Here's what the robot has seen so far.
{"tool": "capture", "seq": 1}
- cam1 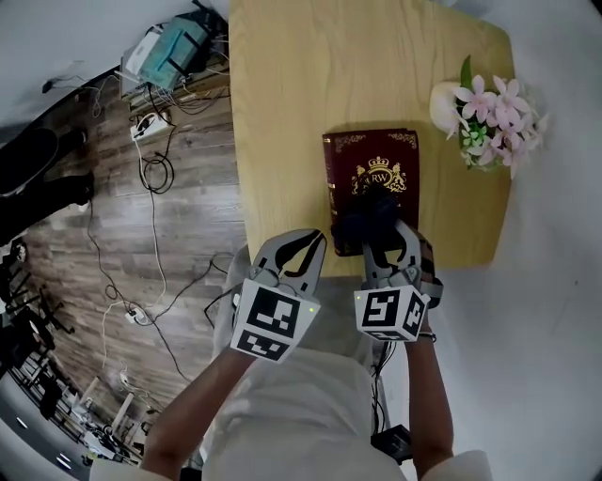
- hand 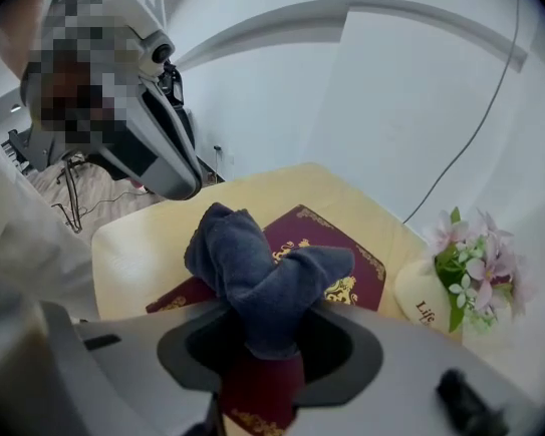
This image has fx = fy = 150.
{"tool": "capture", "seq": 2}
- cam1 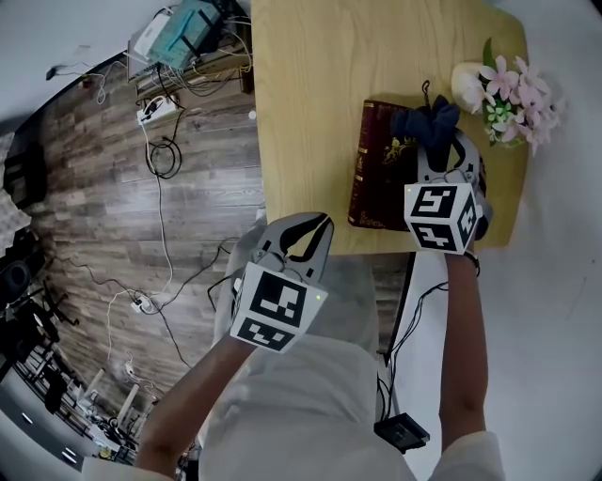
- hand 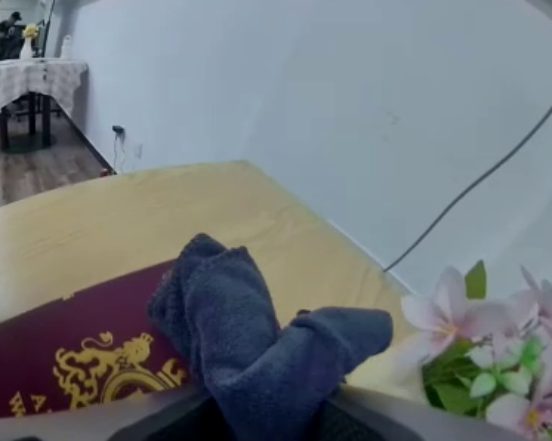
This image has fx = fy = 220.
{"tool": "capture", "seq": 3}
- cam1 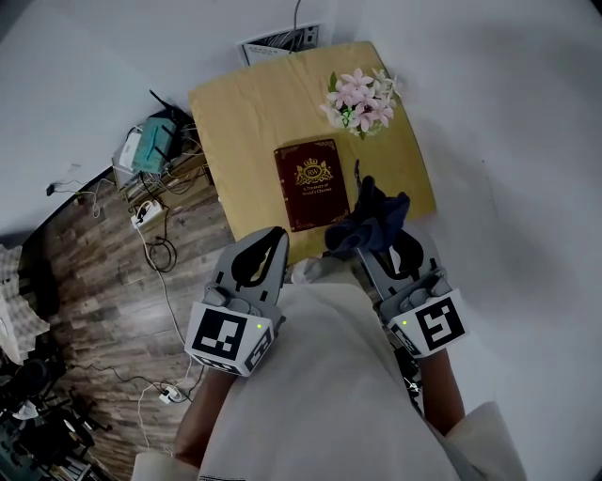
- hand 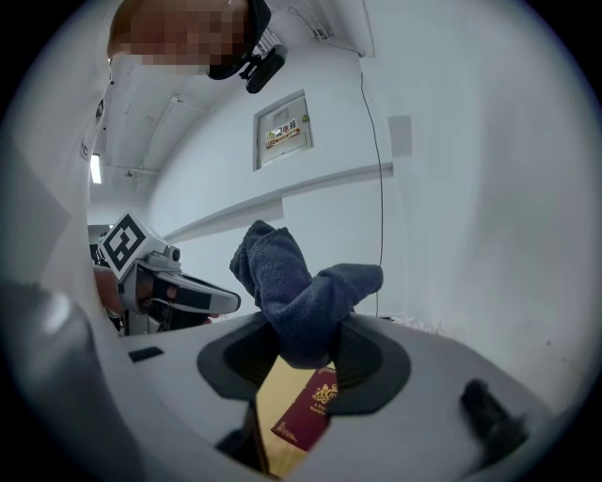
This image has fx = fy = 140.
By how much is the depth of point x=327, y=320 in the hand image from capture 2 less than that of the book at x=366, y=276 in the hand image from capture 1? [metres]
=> 0.067 metres
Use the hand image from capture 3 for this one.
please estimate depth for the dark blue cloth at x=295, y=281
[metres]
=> About 0.096 metres
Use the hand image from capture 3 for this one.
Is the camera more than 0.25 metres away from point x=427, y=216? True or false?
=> True
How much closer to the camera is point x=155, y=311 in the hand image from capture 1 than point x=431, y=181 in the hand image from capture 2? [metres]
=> 0.350 metres
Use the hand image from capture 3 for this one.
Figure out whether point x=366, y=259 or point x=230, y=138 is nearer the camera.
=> Point x=366, y=259
